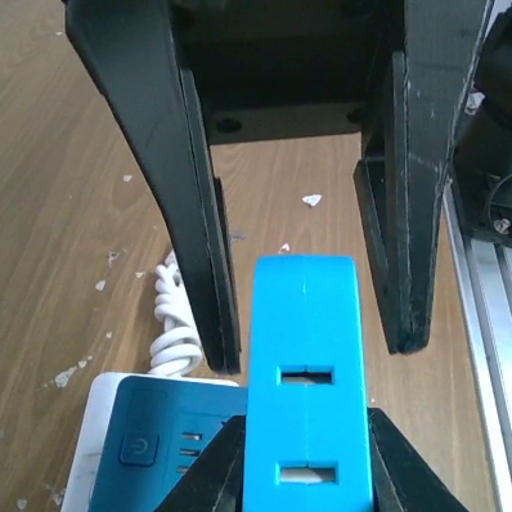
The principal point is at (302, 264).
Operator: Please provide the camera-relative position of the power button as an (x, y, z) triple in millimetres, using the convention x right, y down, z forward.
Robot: -60, 68, 187
